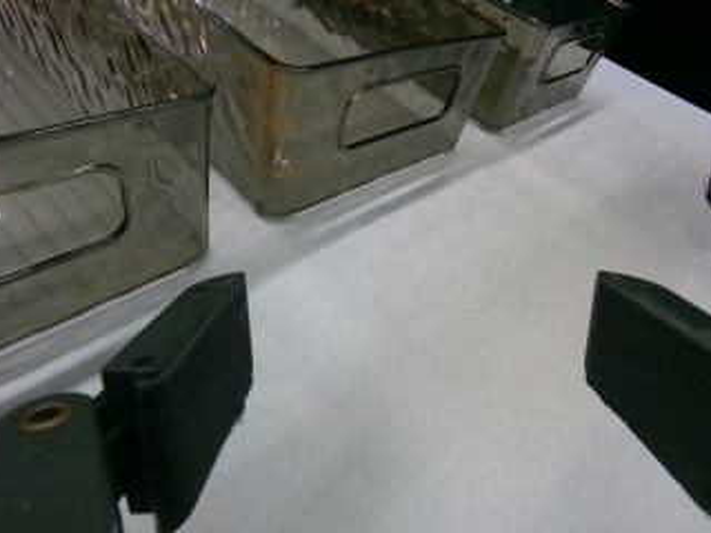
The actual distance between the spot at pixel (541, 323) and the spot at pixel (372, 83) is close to 13 centimeters.
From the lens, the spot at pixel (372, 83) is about 21 centimeters away.
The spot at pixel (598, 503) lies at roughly 17 centimeters from the camera.
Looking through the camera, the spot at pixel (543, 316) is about 23 centimeters away.
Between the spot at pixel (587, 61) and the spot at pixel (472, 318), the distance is 28 centimeters.
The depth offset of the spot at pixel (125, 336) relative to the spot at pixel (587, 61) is -20 centimeters.
